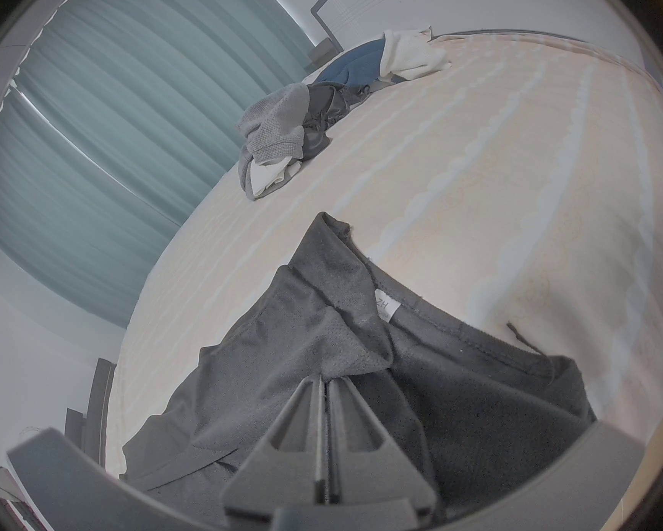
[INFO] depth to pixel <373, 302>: 11.4cm
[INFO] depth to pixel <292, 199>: 26.4cm
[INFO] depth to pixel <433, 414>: 6.8cm
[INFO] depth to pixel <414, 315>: 10.4cm
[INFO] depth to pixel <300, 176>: 29.8cm
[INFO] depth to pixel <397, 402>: 7.7cm
